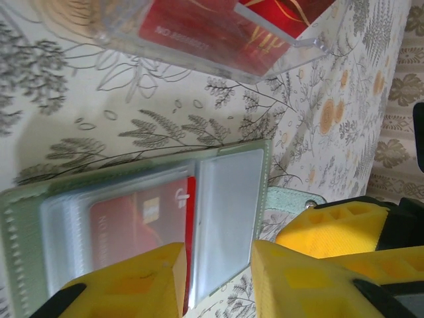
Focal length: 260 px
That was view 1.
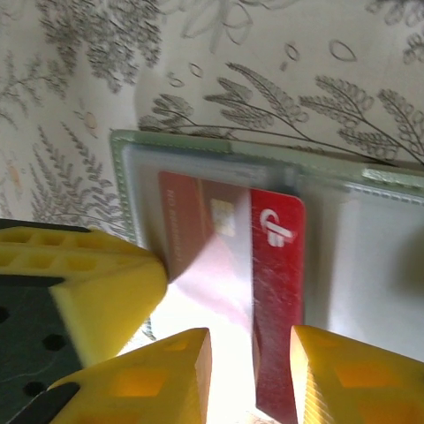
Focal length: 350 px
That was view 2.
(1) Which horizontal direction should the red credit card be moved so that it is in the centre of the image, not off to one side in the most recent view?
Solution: Left
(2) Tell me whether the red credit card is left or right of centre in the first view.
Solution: Left
